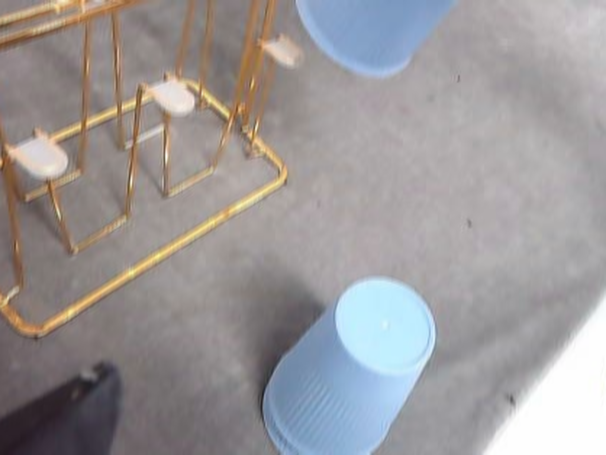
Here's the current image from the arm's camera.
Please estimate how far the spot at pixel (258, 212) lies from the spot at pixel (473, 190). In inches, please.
roughly 8.2 in
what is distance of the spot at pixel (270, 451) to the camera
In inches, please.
roughly 16.8 in
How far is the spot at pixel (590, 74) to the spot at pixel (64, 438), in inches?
roughly 30.6 in
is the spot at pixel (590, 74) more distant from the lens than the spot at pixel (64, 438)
yep
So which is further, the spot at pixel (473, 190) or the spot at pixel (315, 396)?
the spot at pixel (473, 190)
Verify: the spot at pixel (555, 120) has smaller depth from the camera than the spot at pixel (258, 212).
nope
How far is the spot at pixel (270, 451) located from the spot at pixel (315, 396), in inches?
roughly 3.1 in
